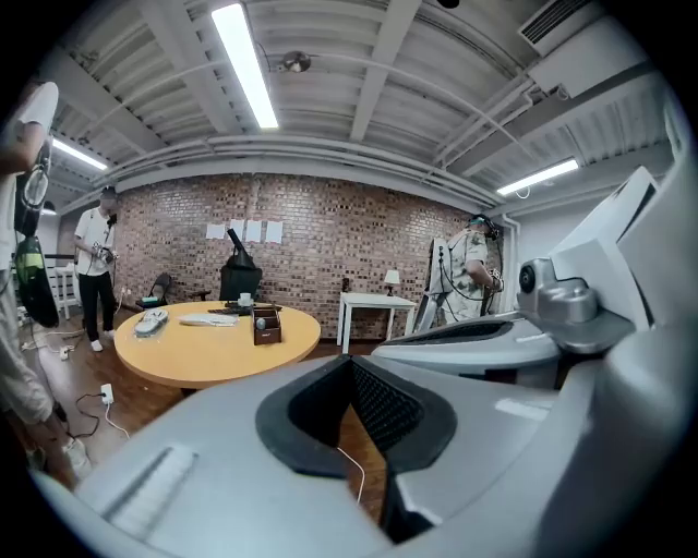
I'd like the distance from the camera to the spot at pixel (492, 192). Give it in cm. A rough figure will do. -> 256
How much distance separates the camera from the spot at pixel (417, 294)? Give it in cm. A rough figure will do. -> 253
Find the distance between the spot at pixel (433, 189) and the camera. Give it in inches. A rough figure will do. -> 99
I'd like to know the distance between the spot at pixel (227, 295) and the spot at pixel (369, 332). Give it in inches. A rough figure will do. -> 77
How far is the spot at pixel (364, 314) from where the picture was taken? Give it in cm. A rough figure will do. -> 236
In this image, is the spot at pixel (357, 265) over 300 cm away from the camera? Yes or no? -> no
